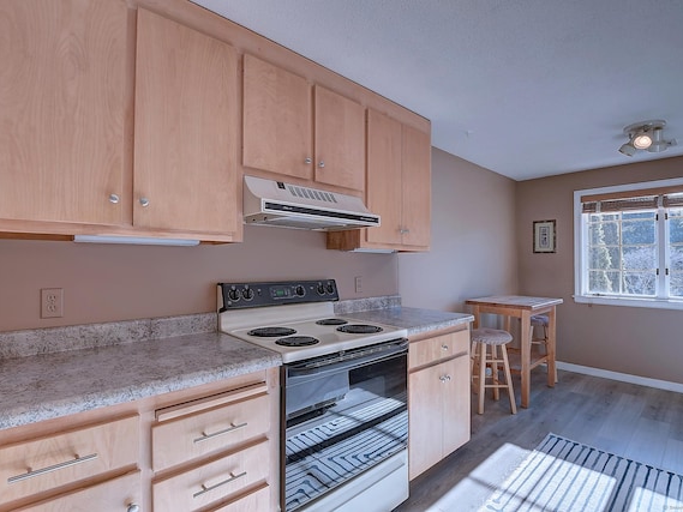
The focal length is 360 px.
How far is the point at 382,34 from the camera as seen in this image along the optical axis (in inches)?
67.9

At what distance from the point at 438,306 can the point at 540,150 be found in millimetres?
1787

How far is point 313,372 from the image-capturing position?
1.51 m

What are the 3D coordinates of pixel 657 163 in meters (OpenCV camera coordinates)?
(3.26, -0.95, 3.73)

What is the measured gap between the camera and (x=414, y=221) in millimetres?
2589

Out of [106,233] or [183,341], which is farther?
[183,341]

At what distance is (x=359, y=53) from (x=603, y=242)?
3.83m

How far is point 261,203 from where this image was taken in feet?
5.30

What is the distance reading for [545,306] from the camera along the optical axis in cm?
353

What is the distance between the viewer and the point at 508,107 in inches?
99.0

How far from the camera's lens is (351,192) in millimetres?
2195

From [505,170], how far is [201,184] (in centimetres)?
375

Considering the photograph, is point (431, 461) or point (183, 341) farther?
point (431, 461)

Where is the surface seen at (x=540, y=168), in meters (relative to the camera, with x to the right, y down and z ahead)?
(2.28, -1.00, 4.13)

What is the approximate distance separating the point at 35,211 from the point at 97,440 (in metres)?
0.75

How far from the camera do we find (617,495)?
81.0 inches

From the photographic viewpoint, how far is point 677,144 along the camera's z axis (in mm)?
3241

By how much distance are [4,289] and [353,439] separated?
5.08 ft

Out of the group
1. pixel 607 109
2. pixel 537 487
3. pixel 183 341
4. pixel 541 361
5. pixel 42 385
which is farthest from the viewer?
pixel 541 361

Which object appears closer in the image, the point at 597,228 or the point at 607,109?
the point at 607,109

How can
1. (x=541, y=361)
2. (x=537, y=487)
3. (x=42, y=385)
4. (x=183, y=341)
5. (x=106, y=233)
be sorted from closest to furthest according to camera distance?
(x=42, y=385), (x=106, y=233), (x=183, y=341), (x=537, y=487), (x=541, y=361)

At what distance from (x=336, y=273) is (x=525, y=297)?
256 cm

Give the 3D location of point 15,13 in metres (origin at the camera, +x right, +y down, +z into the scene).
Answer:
(-1.04, -0.77, 1.16)
